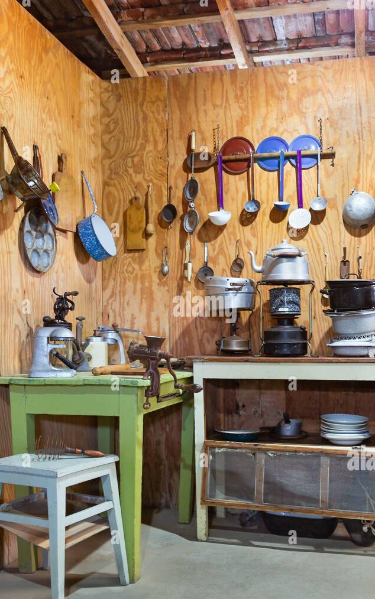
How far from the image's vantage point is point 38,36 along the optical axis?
3357 millimetres

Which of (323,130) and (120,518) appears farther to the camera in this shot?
(323,130)

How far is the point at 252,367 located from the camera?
3059mm

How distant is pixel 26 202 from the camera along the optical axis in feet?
10.2

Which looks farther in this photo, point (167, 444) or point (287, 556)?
point (167, 444)

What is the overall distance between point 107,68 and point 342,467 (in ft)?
11.2

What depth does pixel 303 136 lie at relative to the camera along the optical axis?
3.63 metres

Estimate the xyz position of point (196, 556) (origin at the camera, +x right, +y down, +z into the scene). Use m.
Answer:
(0.04, 1.25, 2.84)

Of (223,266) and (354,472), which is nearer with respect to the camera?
(354,472)

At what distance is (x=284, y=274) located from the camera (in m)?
3.19

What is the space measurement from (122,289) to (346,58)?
2088 millimetres

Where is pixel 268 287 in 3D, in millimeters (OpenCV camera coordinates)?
(491, -73, 3643)

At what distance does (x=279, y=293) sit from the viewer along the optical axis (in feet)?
10.6

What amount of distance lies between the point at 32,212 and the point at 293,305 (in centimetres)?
145

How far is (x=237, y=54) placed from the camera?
396cm

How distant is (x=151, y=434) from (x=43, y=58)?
229cm

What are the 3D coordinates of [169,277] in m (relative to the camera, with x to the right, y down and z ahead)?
(-0.11, -0.14, 3.83)

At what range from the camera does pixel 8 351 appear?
115 inches

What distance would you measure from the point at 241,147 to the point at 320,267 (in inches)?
35.2

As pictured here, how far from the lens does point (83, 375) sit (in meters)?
2.93

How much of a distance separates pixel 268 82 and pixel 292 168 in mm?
553
